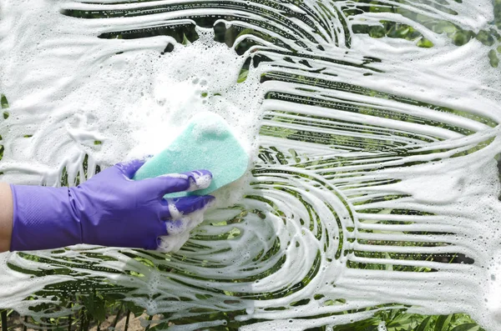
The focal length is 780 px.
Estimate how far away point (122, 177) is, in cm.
104.4
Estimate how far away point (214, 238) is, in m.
1.111
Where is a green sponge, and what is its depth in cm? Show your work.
Pixel: (200, 154)
Edge pixels: (137, 171), (240, 145)
Size in the image = √((240 - 137)² + (171 - 145)²) = 106 px
True size ≈ 14.3 cm
Distance = focal length × true size / size in the image = 780 × 14.3 / 106 = 105.2 cm
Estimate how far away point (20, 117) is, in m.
1.151
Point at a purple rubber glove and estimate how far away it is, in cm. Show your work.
Pixel: (103, 209)
Edge pixels: (13, 224), (210, 196)
Size in the image = √((210 - 13)² + (224 - 196)²) = 199 px
True size ≈ 26.2 cm
Distance = focal length × true size / size in the image = 780 × 26.2 / 199 = 102.7 cm
